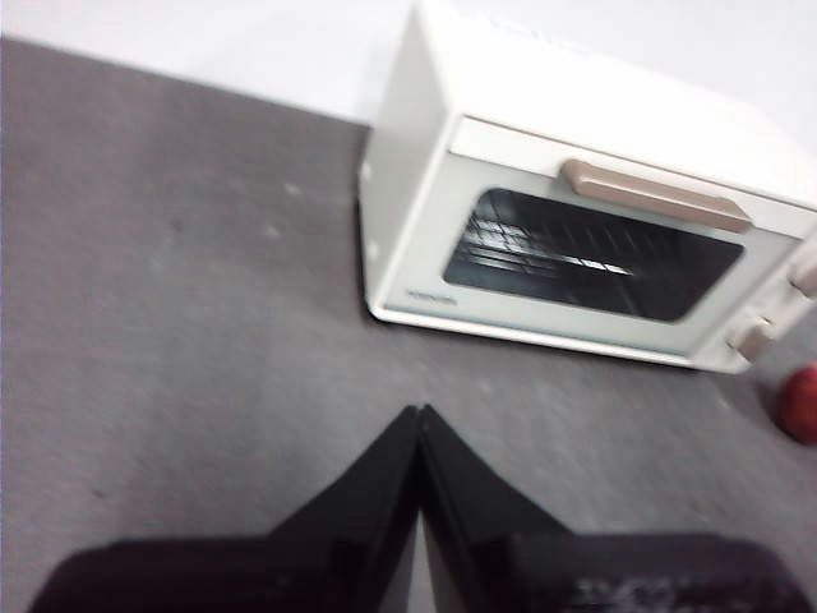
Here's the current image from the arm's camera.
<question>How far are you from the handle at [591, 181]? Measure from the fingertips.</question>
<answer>Something like 270 millimeters.</answer>
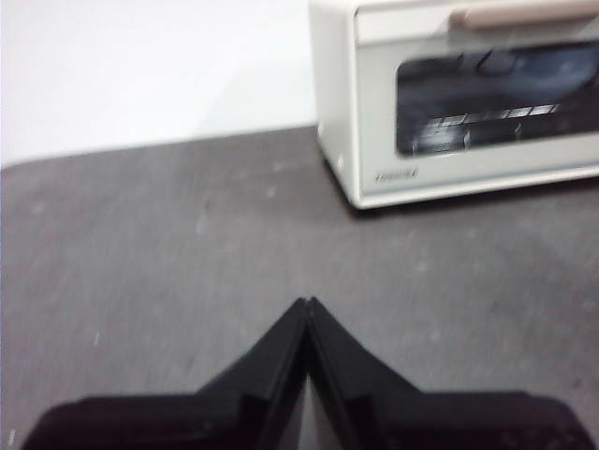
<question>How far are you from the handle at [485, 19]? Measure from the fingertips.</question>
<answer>Something like 297 millimeters.</answer>
